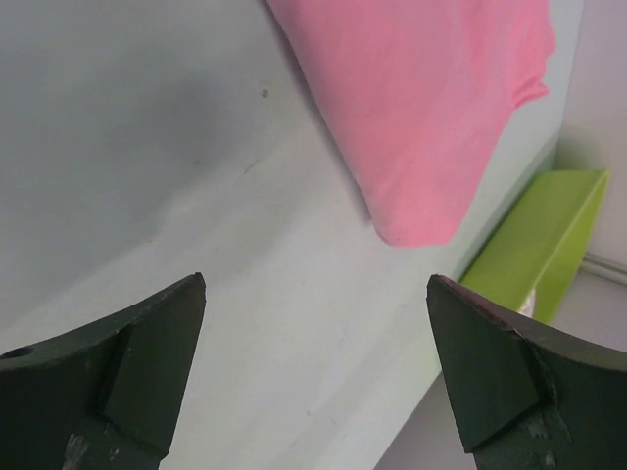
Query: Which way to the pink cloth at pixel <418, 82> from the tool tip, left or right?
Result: right
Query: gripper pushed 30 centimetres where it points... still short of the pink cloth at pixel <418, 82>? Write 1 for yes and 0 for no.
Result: 0
